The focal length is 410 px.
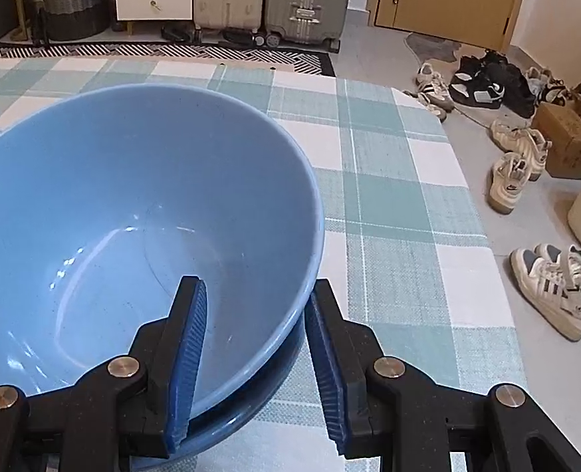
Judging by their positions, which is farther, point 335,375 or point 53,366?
point 53,366

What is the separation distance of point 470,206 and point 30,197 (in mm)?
391

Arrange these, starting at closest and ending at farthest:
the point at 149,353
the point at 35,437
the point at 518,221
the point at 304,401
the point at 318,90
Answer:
1. the point at 35,437
2. the point at 149,353
3. the point at 304,401
4. the point at 318,90
5. the point at 518,221

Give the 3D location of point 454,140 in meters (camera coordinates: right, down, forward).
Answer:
(0.655, -0.361, 1.489)

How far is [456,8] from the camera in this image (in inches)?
87.42

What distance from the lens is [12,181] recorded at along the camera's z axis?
0.174 m

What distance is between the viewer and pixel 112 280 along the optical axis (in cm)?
19.7

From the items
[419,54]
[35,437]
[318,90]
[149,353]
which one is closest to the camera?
[35,437]

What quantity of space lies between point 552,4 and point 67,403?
9.965 feet

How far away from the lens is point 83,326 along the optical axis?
0.183 meters

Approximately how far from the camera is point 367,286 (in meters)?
0.312

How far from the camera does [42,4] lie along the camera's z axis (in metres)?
1.656

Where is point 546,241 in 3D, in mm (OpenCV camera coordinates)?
(862, 42, 1173)

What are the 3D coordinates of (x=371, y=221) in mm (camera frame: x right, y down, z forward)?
(73, -13, 362)

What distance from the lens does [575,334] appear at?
2.976 ft

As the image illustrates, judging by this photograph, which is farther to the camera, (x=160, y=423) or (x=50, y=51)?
(x=50, y=51)

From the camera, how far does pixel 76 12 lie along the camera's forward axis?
5.446 ft

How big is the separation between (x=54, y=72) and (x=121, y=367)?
55.0 centimetres

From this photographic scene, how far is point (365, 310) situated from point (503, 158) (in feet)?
4.320

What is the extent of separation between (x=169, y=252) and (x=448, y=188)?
31.8 cm

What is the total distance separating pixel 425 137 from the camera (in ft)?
1.561

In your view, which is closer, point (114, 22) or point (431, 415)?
point (431, 415)

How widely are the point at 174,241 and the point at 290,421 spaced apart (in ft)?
0.427
